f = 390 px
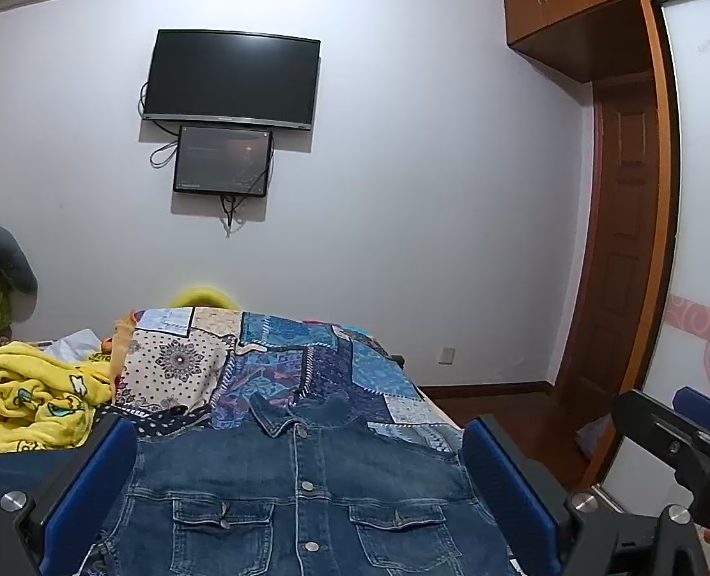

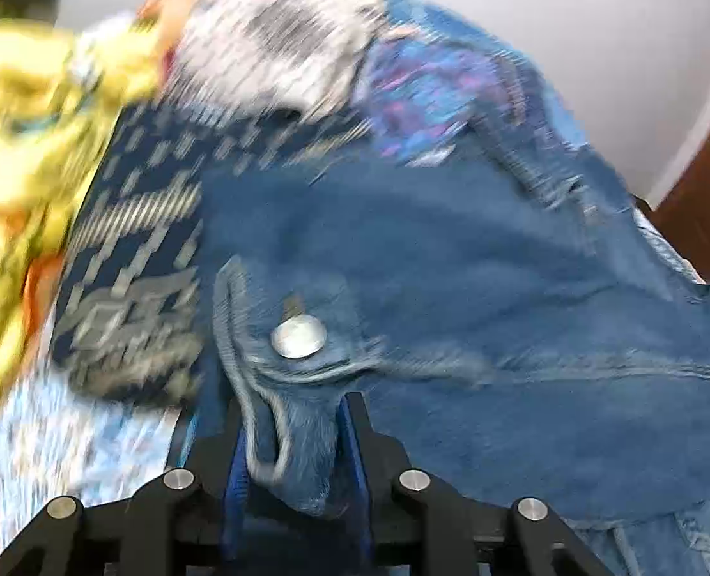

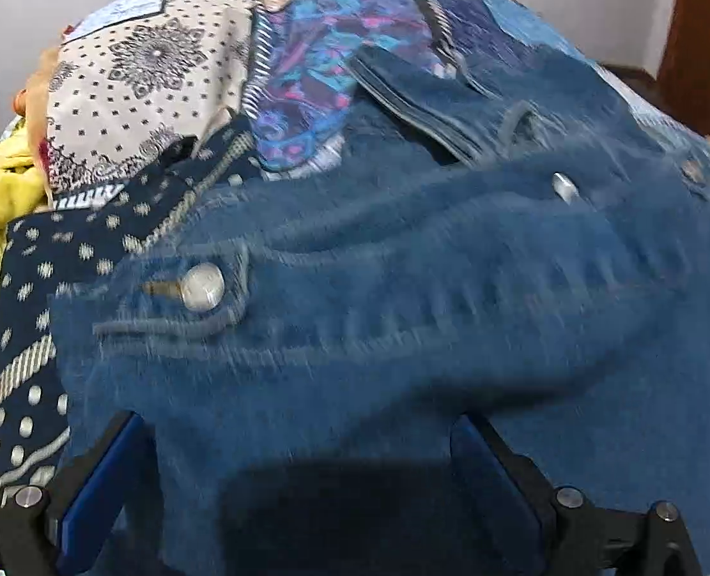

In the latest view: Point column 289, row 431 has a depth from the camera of 108 millimetres.
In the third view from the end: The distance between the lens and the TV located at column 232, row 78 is 1424 millimetres.
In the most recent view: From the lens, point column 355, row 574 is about 89 millimetres away.
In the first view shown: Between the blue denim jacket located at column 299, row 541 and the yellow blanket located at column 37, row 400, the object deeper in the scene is the yellow blanket.
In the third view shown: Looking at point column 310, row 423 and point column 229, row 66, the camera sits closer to point column 310, row 423.
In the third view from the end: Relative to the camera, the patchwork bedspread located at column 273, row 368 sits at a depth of 844 millimetres.
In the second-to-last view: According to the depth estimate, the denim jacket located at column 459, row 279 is 200 millimetres from the camera.
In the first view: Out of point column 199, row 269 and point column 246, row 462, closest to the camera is point column 246, row 462.
